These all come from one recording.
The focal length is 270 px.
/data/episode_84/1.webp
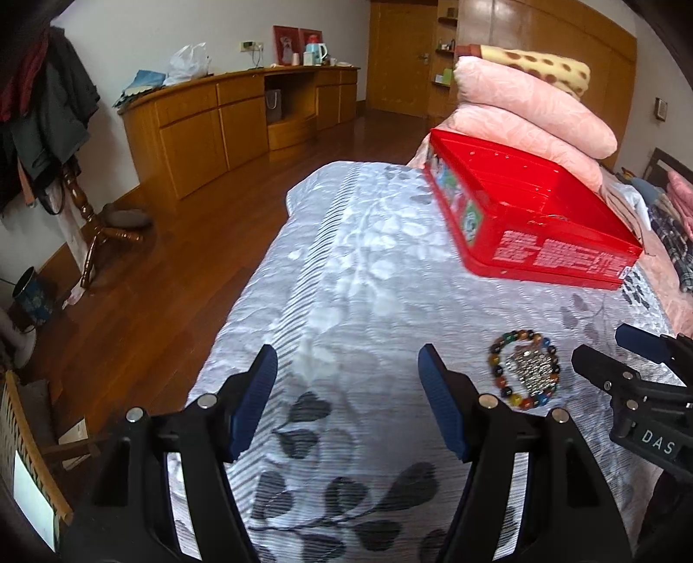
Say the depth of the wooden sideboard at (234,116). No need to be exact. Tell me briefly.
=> Estimated at 1185 millimeters.
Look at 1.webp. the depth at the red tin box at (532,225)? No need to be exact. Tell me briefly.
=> It's about 160 millimeters away.
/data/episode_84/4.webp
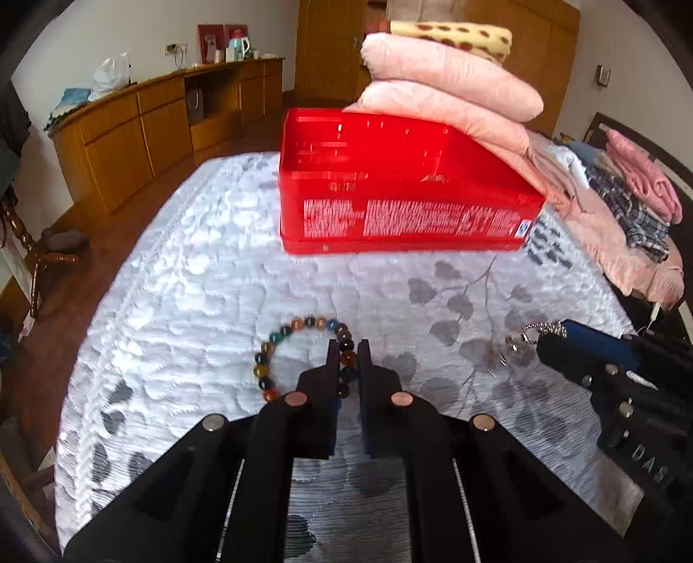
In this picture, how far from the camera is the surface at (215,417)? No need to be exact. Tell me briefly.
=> Somewhere near 65 millimeters.
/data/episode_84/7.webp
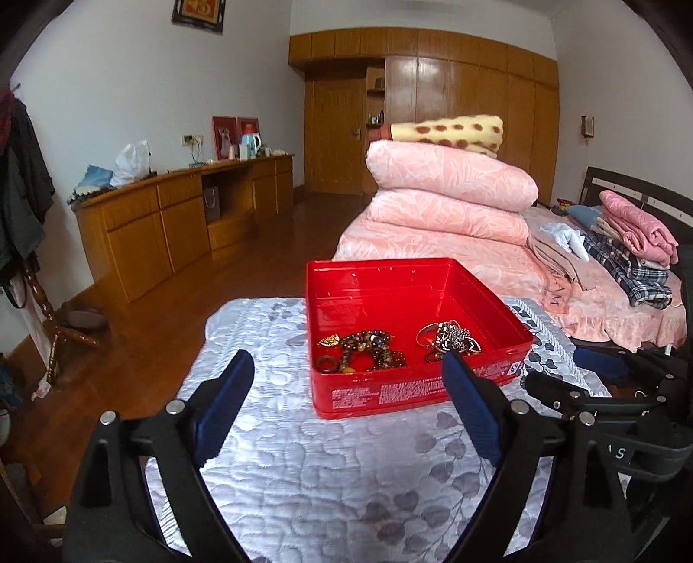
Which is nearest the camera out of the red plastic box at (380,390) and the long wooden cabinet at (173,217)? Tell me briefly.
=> The red plastic box is closest.
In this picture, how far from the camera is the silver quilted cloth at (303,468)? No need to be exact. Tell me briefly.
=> It's roughly 188 millimeters from the lens.
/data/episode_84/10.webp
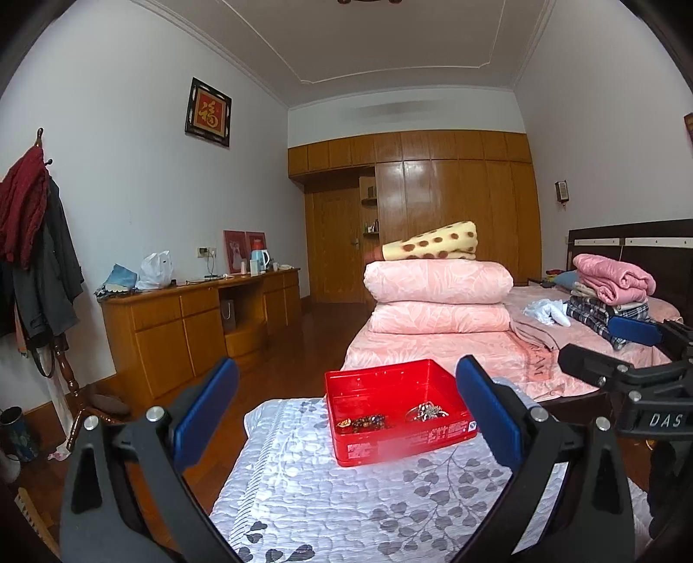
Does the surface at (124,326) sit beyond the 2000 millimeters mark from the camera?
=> no
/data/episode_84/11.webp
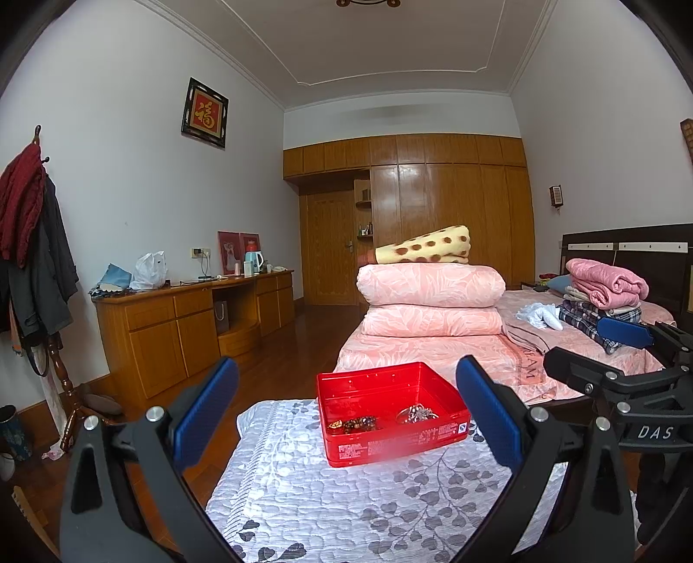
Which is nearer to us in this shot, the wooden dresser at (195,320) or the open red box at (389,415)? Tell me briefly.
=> Should be the open red box.
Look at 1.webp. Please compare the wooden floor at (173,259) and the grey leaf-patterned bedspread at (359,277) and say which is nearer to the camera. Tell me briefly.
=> That would be the grey leaf-patterned bedspread.
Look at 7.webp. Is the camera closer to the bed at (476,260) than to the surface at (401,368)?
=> no
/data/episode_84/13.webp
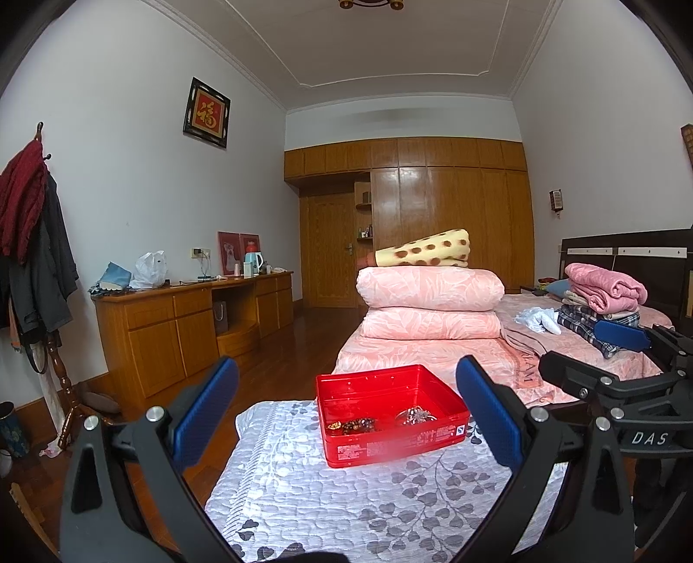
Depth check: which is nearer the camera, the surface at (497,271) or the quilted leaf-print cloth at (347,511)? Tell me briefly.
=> The quilted leaf-print cloth at (347,511), I think.
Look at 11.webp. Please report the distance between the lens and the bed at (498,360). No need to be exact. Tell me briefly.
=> Around 825 millimeters.
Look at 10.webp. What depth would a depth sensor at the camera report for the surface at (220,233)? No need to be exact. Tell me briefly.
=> Maybe 2390 millimeters.
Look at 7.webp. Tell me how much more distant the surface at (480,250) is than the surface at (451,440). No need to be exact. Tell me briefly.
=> Just about 597 millimeters.
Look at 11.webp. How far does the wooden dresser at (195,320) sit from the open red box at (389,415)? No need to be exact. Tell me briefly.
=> They're about 1554 millimeters apart.
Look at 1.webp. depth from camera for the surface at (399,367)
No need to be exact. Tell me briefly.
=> It's roughly 146 millimeters from the lens.
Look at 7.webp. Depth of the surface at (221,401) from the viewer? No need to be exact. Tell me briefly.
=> Maybe 76 millimeters.
